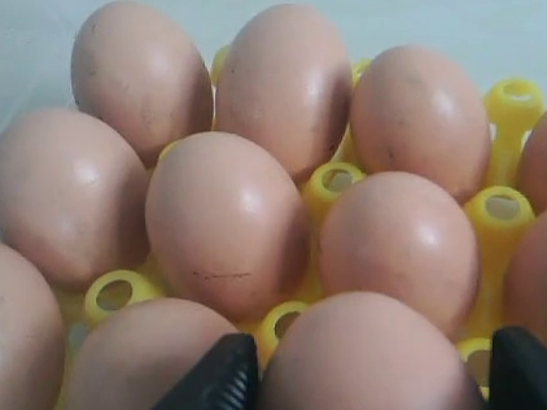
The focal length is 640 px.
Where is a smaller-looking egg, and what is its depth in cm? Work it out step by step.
Position in the image: (416, 116)
Opposite edges: (354, 95), (491, 140)
Size in pixels = sqrt((491 - 354)^2 + (140 - 95)^2) = 144 px
Real size: about 4.3 cm
Distance = focal length * real size / size in pixels = 640 * 4.3 / 144 = 19.1 cm
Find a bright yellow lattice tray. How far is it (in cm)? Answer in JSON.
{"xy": [500, 213], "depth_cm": 18.1}
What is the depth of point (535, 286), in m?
0.152
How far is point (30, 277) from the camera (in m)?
0.161
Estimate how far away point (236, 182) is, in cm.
16.0
